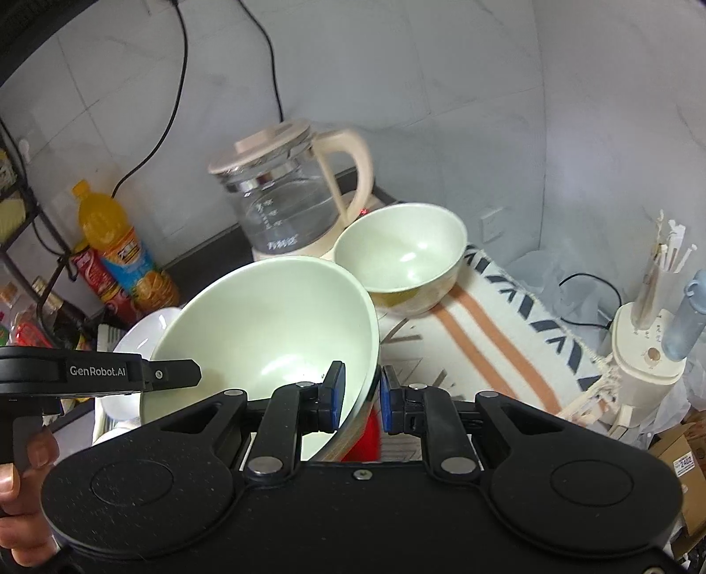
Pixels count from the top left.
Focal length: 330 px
From where the picture was taken, point [619, 283] is about 73 centimeters away.
From where the picture was taken, point [250, 70] is about 42 centimeters away.
From where the picture was taken, point [292, 439] is about 7 centimeters away.
From where the picture was taken, point [471, 425] is about 8 centimeters away.
